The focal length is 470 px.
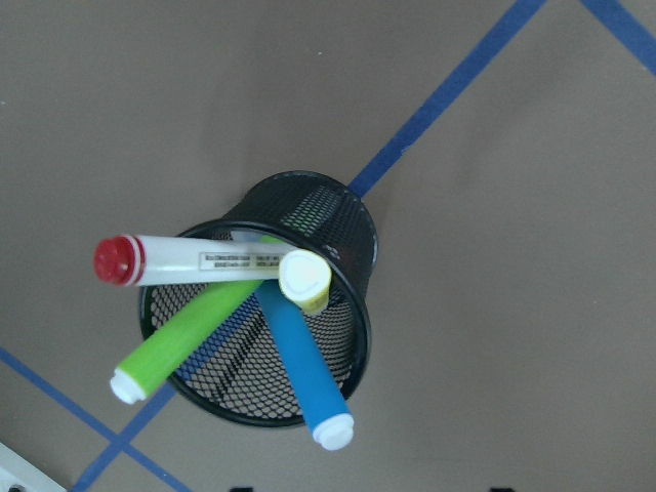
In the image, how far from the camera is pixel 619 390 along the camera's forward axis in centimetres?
26.4

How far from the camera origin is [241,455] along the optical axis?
0.329m

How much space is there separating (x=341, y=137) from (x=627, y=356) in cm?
19.4

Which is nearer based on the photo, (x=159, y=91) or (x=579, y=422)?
(x=159, y=91)

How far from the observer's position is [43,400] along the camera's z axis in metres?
0.343

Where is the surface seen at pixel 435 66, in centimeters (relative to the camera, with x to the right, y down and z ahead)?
(5.0, -8.3, 22.1)

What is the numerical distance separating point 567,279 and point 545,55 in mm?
112

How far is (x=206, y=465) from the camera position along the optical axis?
33.8 cm

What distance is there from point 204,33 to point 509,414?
0.888 feet

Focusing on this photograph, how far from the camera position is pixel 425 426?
0.294 metres

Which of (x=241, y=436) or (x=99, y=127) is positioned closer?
(x=99, y=127)

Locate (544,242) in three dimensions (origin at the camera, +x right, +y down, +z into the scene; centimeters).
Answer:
(11.1, -0.1, 24.2)

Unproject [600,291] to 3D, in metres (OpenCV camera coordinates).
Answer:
(0.142, 0.025, 0.246)

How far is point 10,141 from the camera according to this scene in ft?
0.893

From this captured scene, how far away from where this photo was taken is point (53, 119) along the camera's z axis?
0.263 metres

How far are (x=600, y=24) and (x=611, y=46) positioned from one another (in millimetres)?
11

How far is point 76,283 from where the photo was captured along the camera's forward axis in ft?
0.985

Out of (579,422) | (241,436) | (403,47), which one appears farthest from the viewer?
(241,436)

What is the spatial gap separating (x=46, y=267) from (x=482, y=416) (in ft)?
0.940

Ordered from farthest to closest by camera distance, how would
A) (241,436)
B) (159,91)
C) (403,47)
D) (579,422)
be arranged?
(241,436) > (579,422) > (159,91) > (403,47)

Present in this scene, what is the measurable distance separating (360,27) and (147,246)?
14.7 cm

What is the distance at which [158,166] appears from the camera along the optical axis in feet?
0.861

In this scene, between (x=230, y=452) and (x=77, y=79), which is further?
(x=230, y=452)
